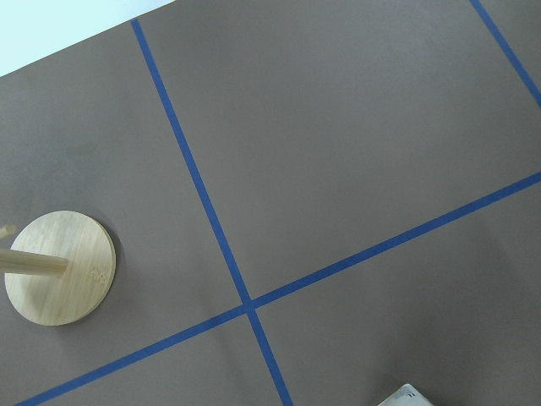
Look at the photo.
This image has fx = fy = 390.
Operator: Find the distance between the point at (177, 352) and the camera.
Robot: The z-distance from the camera to the point at (177, 352) is 42.2 centimeters.
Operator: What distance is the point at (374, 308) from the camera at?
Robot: The range from the camera to the point at (374, 308) is 41.6 centimeters.
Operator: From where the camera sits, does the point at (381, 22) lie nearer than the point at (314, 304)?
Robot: nope
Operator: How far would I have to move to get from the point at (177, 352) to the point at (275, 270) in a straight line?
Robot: The point at (177, 352) and the point at (275, 270) are 13.7 centimeters apart.
